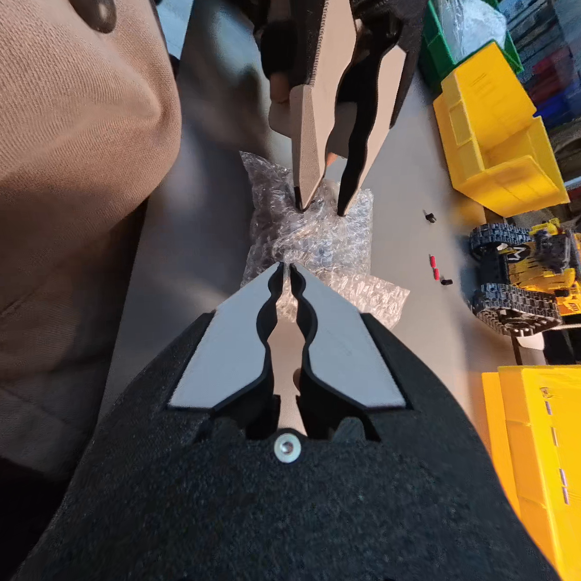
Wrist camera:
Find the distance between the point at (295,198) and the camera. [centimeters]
That's 16.0 cm.
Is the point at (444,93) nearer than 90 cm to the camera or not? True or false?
True.
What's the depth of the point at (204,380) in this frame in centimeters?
It's 6.9 cm away.
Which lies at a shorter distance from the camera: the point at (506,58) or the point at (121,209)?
That would be the point at (121,209).
